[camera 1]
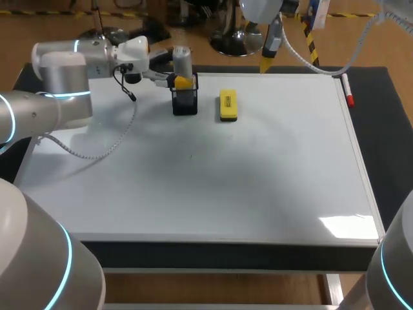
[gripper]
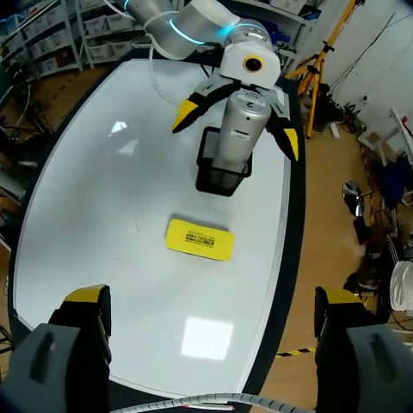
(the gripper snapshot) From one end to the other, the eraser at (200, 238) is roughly 11.1 cm.
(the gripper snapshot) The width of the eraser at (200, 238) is 4.7 cm.
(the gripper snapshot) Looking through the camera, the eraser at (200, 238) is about 28.7 cm away.
